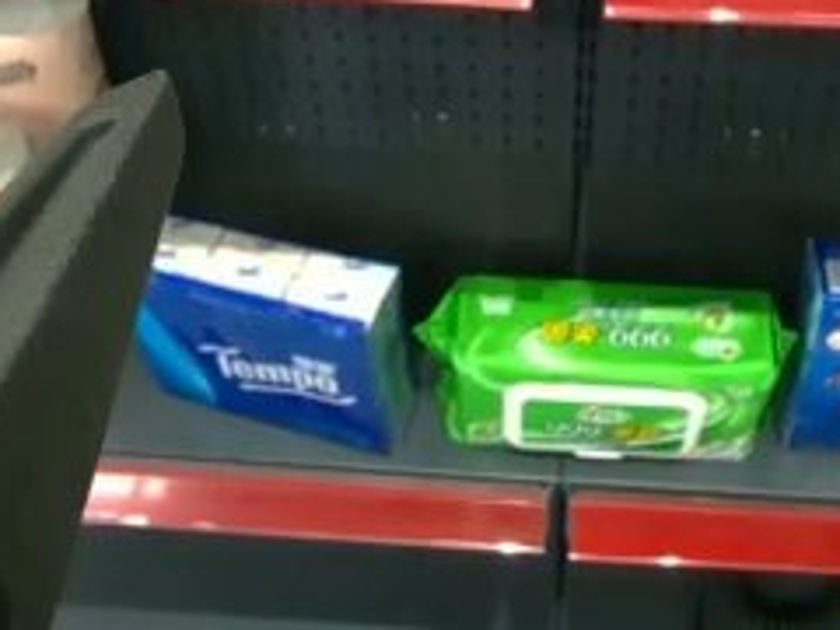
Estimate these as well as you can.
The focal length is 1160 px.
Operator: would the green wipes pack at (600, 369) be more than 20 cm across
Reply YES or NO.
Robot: NO.
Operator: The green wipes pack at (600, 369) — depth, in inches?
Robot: 24.5 in.
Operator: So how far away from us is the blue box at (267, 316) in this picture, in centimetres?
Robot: 59.2 cm.
